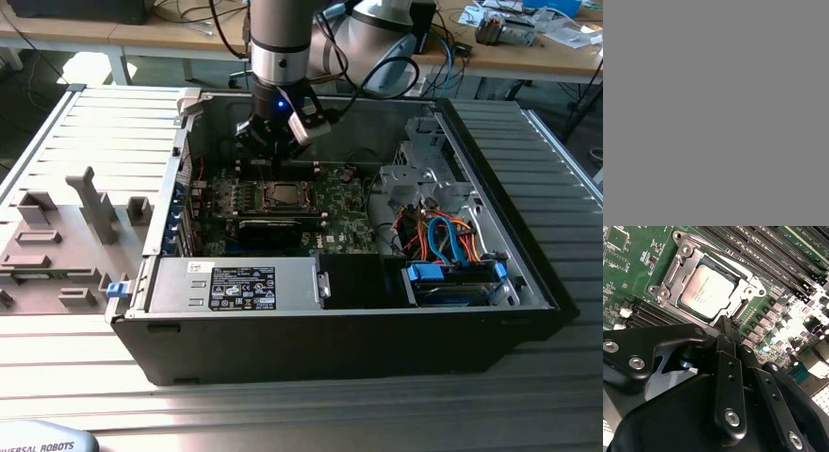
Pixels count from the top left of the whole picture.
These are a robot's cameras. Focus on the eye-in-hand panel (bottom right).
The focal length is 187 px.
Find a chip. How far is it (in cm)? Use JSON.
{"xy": [706, 290], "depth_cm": 17.9}
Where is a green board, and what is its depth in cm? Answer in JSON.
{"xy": [633, 268], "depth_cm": 17.6}
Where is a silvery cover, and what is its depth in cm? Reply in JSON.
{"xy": [748, 284], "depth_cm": 17.8}
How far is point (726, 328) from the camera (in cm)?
14.0
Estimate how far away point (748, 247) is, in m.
0.164
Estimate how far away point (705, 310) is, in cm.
19.0
